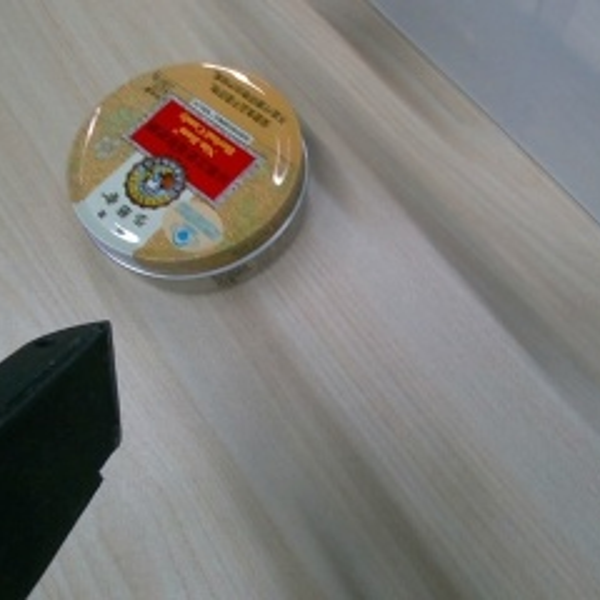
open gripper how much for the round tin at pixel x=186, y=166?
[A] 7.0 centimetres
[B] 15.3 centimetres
[A] 7.0 centimetres
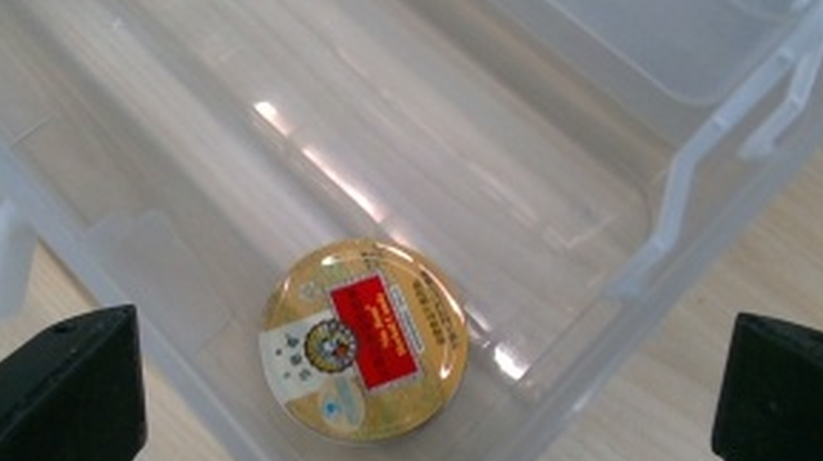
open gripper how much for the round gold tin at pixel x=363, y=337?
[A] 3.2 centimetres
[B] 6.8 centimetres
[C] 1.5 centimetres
[B] 6.8 centimetres
